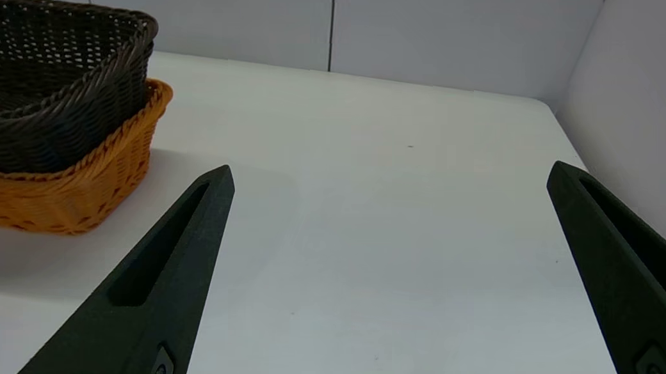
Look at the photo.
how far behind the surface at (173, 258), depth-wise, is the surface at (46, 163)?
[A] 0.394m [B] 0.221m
B
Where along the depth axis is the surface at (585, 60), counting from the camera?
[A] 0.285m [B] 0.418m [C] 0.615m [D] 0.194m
C
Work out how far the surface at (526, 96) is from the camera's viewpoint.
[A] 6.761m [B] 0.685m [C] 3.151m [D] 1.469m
B
